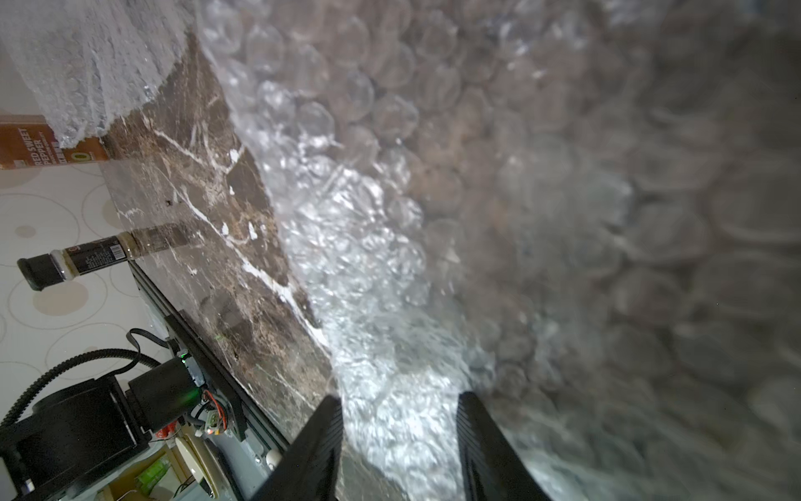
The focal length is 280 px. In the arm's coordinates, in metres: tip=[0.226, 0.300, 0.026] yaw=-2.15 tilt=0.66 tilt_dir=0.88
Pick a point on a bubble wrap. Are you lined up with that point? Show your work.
Bubble wrap: at (530, 168)
Spot straight below the gripper: (431, 370)
Offset right in the picture ≈ 0.024 m
Offset up in the picture ≈ 0.074 m
Picture right, in the arm's axes = (cos(yaw), sin(yaw)) = (cos(-2.15), sin(-2.15)) = (-0.547, -0.837)
Picture up, in the arm's axes = (-sin(yaw), cos(yaw)) = (0.837, -0.547)
Move = offset right × picture right + offset up × picture up = 0.024 × (-0.547, -0.837) + 0.074 × (0.837, -0.547) = (0.049, -0.061) m
Target = tip + move = (0.226, 0.300) + (0.049, -0.061) = (0.275, 0.239) m
Distance to move = √(0.049² + (-0.061)²) = 0.078 m
Lined up (within 0.02 m)? 0.078 ≥ 0.02, so no
